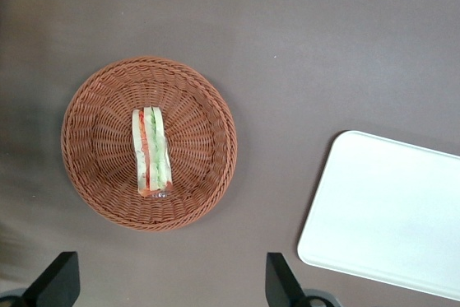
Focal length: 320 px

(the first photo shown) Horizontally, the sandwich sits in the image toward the left.
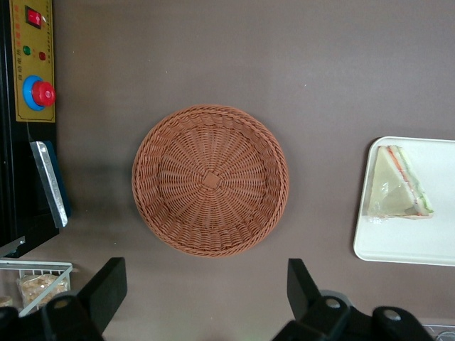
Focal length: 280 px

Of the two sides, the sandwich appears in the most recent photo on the right.
